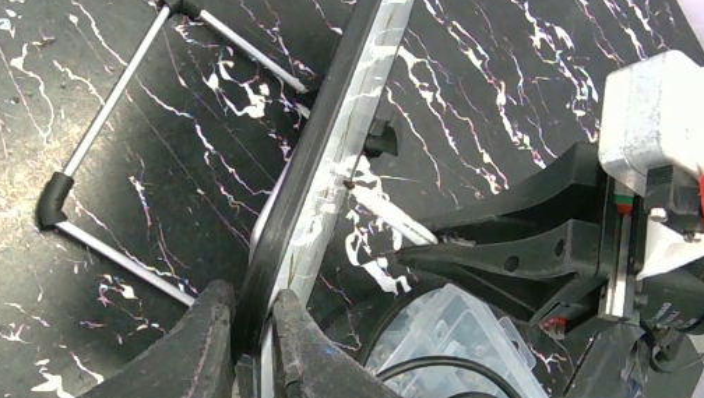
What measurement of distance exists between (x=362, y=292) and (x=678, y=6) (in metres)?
0.547

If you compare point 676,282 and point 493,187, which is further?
point 493,187

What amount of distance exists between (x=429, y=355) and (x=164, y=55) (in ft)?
0.736

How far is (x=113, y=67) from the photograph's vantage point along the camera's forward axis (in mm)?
309

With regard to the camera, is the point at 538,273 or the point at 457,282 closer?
the point at 538,273

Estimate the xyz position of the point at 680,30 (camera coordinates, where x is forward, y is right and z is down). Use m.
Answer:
(0.711, 0.348, -0.180)

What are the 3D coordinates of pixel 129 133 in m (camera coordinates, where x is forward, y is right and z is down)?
(0.308, -0.118, -0.035)

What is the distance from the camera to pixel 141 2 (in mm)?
326

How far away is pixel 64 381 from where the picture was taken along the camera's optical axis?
0.870 ft

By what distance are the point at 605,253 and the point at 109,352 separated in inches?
8.89

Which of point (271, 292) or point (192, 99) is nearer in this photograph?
point (271, 292)

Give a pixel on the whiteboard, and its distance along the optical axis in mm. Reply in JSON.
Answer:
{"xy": [347, 120], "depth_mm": 142}

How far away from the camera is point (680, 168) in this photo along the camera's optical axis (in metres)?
0.211

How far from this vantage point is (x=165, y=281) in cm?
30.4

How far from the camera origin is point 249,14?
370mm

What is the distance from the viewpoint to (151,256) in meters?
0.303

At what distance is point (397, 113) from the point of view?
43.1 cm

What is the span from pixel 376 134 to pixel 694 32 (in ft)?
1.769
